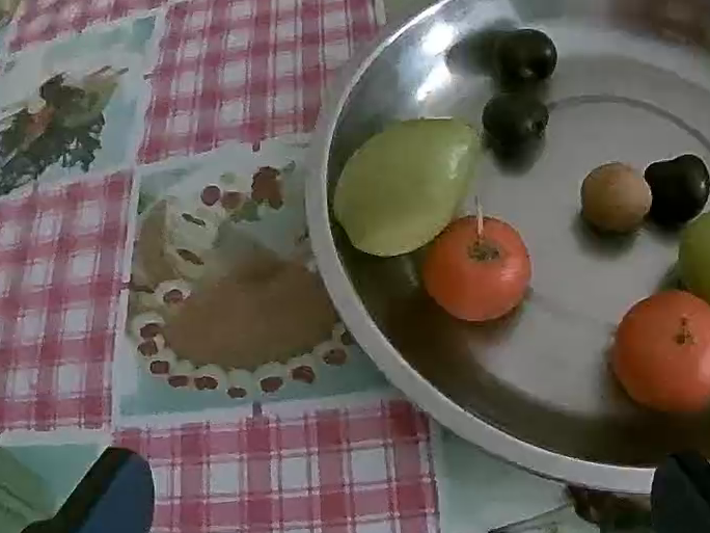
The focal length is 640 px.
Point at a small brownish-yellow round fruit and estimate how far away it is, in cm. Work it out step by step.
Location: (617, 198)
Endpoints: (616, 162), (616, 232)
Size in the image = 232 − 162 = 70 px
Physical size ≈ 2.6 cm
Depth = focal length × physical size / size in the image = 640 × 2.6 / 70 = 23.8 cm
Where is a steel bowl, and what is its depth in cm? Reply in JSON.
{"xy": [662, 62], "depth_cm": 27.0}
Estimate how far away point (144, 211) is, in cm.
27.0
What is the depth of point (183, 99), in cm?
29.8
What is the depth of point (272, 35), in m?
0.312
